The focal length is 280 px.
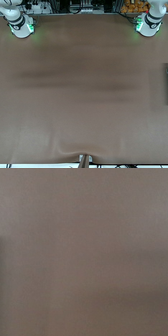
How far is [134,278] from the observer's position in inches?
24.21

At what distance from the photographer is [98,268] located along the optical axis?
23.83 inches

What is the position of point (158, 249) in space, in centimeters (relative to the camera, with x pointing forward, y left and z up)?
(61.6, -15.8, 0.4)

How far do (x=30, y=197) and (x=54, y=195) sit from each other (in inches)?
1.99

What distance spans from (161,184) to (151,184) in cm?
2.1

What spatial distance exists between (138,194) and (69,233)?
0.16 meters

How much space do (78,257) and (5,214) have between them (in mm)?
178

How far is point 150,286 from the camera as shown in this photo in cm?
62.0

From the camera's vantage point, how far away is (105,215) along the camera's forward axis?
599 mm

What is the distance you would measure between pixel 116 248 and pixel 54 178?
0.637ft

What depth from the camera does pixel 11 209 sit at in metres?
0.58

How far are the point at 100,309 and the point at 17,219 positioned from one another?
0.866ft

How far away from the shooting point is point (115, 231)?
1.979 ft

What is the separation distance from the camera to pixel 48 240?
0.59m

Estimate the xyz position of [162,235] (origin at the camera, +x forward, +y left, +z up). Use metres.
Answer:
(0.614, -0.164, 0.033)

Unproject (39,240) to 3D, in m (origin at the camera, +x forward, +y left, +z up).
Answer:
(0.588, 0.094, 0.025)

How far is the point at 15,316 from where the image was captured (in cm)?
59.4

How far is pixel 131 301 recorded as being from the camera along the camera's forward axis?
0.62 meters
